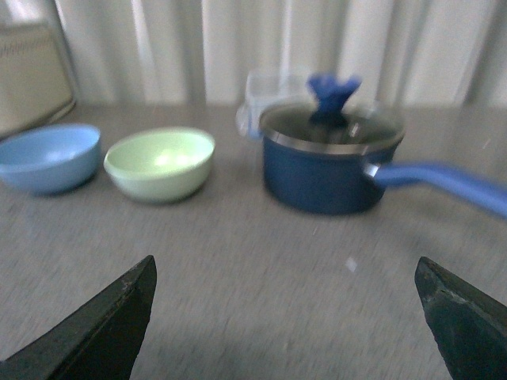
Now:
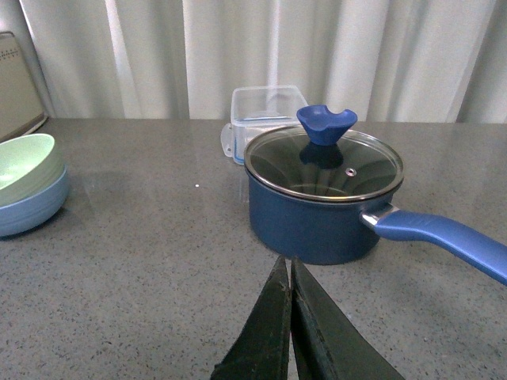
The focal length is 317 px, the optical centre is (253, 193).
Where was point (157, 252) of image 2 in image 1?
[180, 208]
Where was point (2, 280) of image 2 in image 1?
[48, 228]
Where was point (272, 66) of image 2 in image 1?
[284, 50]
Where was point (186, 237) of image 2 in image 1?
[206, 196]
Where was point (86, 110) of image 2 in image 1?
[111, 95]
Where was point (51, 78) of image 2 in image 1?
[79, 66]
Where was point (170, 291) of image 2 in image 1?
[193, 236]
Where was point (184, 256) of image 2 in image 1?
[204, 210]
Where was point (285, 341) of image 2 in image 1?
on the gripper
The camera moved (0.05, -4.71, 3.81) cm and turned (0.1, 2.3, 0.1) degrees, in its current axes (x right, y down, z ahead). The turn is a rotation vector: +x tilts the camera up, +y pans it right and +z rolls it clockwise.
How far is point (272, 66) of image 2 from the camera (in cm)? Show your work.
In image 1: (284, 50)
Lens distortion: small
Without the rotation = (284, 50) rotated by (-0.1, -2.3, -0.1) degrees = (271, 51)
Disparity in y = 51 − 66 = -15 px
Pixels from centre = 51 − 193 = -142 px
Depth = (focal length × move down − pixels from centre × move ahead) / disparity = (317 × (-4.71) − (-142) × 3.81) / (-15) = (-1493.07 − (-541.02)) / (-15) = -952.05 / (-15) = 63.5 cm
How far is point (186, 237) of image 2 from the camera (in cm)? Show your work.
In image 1: (206, 196)
Lens distortion: small
Without the rotation = (206, 196) rotated by (-0.1, -2.3, -0.1) degrees = (193, 197)
Disparity in y = 197 − 237 = -40 px
Pixels from centre = 197 − 193 = 4 px
Depth = (focal length × move down − pixels from centre × move ahead) / disparity = (317 × (-4.71) − 4 × 3.81) / (-40) = (-1493.07 − 15.24) / (-40) = -1508.31 / (-40) = 37.7 cm
